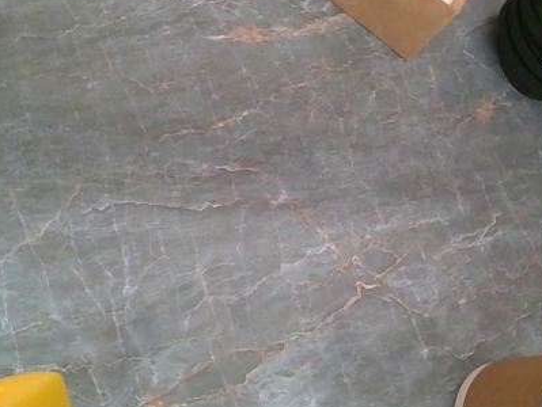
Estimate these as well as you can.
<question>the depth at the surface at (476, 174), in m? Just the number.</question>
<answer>0.337</answer>
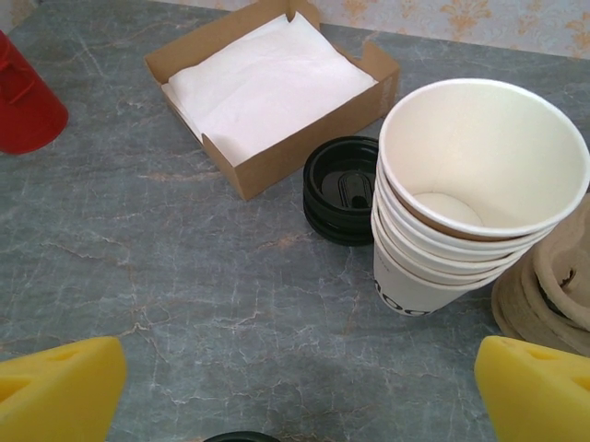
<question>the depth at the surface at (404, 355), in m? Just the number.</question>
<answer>0.287</answer>
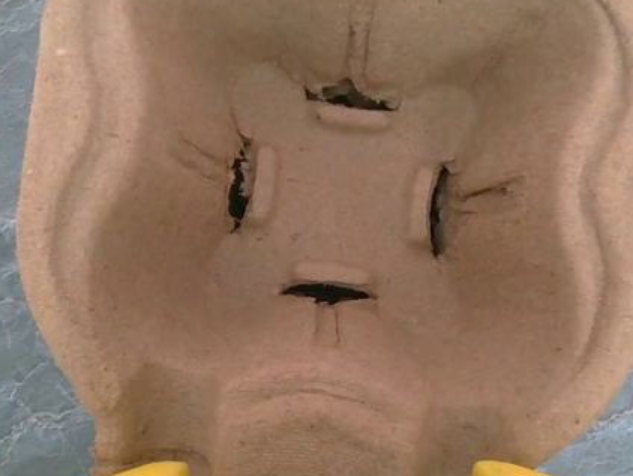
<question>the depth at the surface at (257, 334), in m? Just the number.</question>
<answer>0.119</answer>
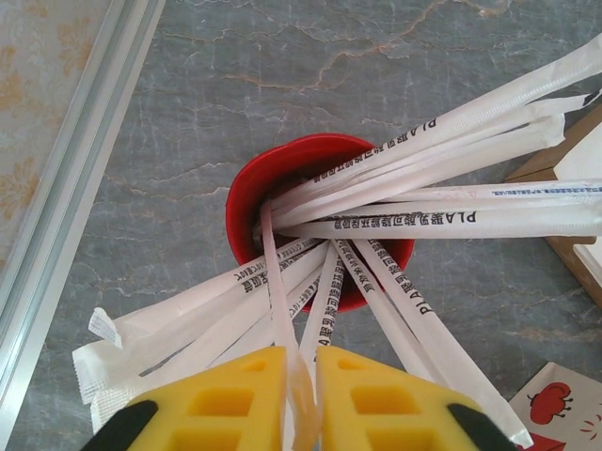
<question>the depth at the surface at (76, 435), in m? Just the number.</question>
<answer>0.291</answer>
